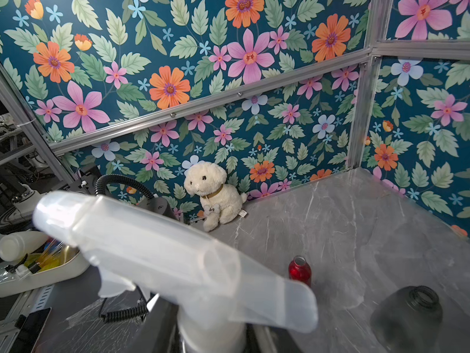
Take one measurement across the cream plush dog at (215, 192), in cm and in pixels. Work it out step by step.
True size ≈ 22.0 cm
Opposite edges: (202, 162), (229, 221)
Size in the image = √((229 − 202)² + (221 − 162)²) = 65 px
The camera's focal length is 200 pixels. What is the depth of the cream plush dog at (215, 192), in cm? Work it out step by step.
Depth = focal length × true size / size in the image = 200 × 22.0 / 65 = 67.7 cm
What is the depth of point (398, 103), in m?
0.58
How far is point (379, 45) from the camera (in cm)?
57.6
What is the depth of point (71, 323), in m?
0.56
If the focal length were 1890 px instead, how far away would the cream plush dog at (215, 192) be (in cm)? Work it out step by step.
Depth = focal length × true size / size in the image = 1890 × 22.0 / 65 = 639.7 cm
